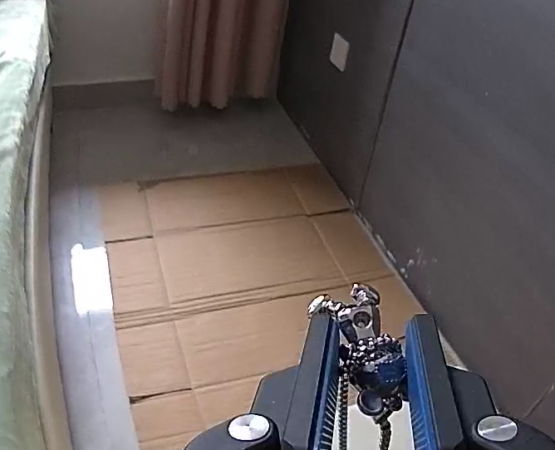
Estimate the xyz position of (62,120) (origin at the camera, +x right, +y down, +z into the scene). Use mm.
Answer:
(-744, -339, 1617)

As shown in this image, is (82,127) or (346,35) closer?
(346,35)

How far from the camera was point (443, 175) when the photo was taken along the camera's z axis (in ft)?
3.394

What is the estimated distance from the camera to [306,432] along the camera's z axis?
7.9 centimetres

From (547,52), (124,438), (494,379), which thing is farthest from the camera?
(494,379)

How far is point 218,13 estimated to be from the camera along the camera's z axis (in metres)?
1.492

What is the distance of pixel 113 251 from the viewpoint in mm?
1215

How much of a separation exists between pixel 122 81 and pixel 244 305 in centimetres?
99.4

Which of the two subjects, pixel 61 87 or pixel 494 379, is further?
pixel 61 87

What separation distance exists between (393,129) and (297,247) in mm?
380

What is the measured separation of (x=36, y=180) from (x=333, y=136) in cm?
87.3

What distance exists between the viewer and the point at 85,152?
59.29 inches

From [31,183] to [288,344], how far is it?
623 millimetres

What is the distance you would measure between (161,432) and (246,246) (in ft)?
1.776

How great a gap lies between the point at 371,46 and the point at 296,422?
4.160ft

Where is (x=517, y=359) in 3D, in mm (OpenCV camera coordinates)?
(451, 266, 882)

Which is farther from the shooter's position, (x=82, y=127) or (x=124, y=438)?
(x=82, y=127)

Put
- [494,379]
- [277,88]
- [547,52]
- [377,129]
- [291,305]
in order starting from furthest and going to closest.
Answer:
[277,88], [377,129], [291,305], [494,379], [547,52]

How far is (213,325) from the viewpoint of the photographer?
108.2 cm

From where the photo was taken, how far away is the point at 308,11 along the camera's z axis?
1542 millimetres

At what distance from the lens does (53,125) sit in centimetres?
159.1

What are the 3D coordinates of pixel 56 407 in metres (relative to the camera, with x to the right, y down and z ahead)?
(-0.338, 0.270, 0.684)

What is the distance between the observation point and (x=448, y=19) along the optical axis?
37.00 inches
